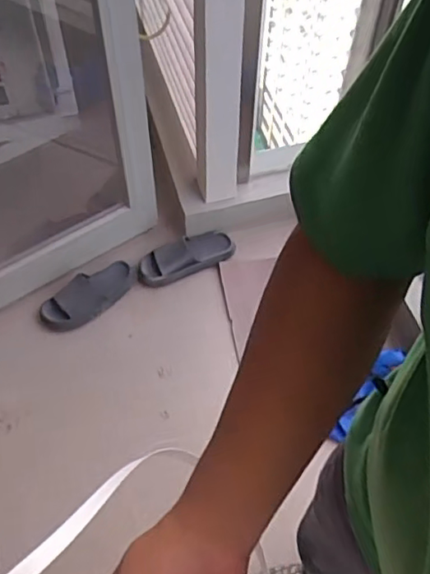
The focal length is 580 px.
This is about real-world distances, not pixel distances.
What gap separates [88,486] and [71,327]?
40.4 centimetres

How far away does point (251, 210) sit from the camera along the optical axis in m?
1.613

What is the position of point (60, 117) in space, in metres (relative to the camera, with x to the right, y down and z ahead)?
(-0.408, -0.449, 1.487)

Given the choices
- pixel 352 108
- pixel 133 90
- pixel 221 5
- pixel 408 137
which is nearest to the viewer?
pixel 408 137

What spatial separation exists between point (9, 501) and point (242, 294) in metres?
0.757

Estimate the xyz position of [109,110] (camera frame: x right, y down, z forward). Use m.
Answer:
(-0.289, -0.483, 1.548)

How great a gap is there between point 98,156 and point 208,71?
0.538 m

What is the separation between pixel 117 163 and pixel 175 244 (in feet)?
1.203

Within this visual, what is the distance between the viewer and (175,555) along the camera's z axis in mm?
395

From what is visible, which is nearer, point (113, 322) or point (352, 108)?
point (352, 108)

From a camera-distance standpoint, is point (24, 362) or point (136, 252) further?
point (136, 252)

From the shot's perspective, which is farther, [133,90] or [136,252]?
[136,252]

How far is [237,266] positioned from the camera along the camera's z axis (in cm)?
160.0

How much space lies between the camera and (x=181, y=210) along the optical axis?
5.437 ft

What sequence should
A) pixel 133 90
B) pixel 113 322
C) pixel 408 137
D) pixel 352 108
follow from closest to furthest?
pixel 408 137 < pixel 352 108 < pixel 133 90 < pixel 113 322

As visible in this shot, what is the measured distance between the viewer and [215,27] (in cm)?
122.0

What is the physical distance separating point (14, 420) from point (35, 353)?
176 millimetres

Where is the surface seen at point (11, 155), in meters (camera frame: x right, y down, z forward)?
(-0.559, -0.359, 1.542)

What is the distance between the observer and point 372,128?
0.975ft

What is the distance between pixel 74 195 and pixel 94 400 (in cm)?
72.0

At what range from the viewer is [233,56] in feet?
4.372

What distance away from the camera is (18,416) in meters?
1.405

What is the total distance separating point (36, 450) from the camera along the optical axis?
138.1 centimetres
